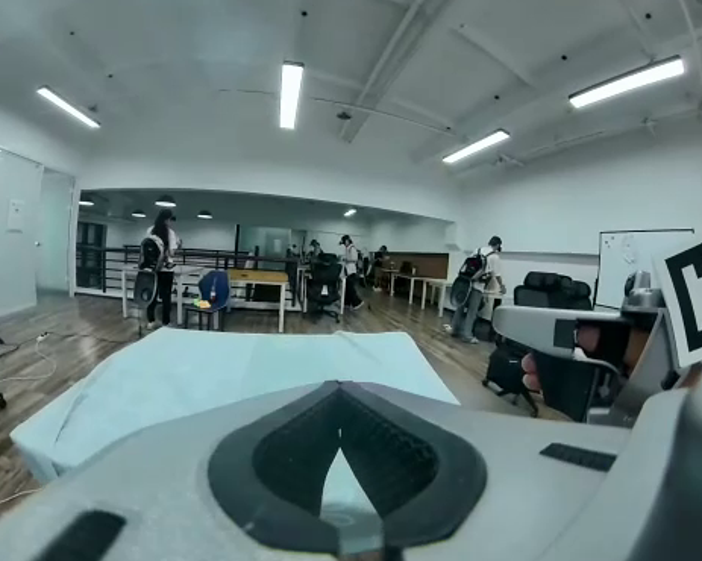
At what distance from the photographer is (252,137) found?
3.462 meters

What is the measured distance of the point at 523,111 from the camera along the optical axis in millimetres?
2231

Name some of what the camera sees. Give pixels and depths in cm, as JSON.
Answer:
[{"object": "tablecloth", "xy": [232, 358], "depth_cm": 71.7}]

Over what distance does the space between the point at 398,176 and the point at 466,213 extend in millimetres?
1743

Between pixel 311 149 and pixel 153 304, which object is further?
pixel 311 149

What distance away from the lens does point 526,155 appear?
305.1cm

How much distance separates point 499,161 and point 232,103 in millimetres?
4523

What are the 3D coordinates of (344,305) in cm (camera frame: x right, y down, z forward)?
(-12.9, 54.2, 491.2)

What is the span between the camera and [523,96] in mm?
1956

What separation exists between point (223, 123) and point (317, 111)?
1.748 meters

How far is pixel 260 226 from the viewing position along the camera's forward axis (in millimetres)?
5161

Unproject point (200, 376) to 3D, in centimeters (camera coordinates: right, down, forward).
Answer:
(-43.6, 28.9, 57.0)

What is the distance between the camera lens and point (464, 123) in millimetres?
2898

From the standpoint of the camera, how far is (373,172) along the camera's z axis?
4.254 metres

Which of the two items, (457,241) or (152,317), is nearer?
(152,317)

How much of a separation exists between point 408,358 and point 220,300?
2.478 meters

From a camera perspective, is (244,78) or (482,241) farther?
(482,241)

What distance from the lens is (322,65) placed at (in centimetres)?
223.7
